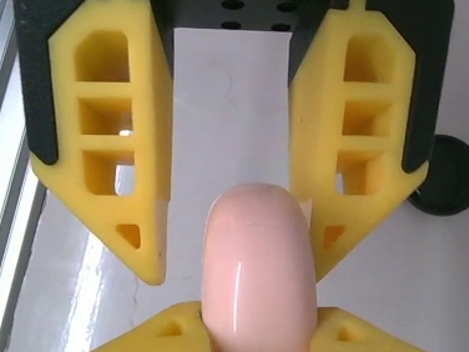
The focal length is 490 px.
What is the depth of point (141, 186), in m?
0.101
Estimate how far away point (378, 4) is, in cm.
9.8
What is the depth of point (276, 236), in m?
0.084
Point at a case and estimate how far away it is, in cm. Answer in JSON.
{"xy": [258, 322], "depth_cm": 7.7}
